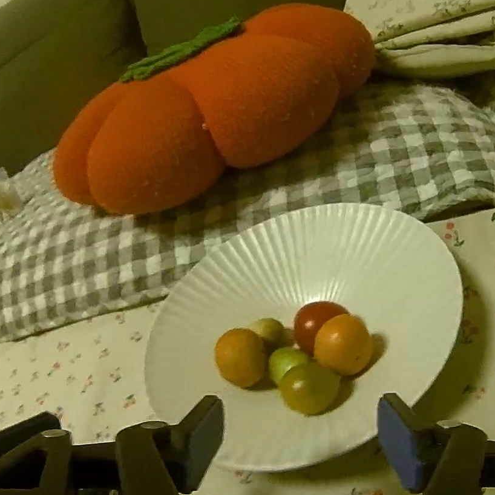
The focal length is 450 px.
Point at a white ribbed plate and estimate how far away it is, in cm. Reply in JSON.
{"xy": [331, 253], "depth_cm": 34.0}
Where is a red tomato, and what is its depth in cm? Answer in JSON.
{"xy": [319, 320], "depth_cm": 28.3}
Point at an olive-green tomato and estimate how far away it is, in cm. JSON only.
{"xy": [310, 388], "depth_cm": 24.2}
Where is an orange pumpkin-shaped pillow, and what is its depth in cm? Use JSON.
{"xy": [210, 120], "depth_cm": 34.6}
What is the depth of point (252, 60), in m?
0.344
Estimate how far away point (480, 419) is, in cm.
23.2
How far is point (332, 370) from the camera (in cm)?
25.9
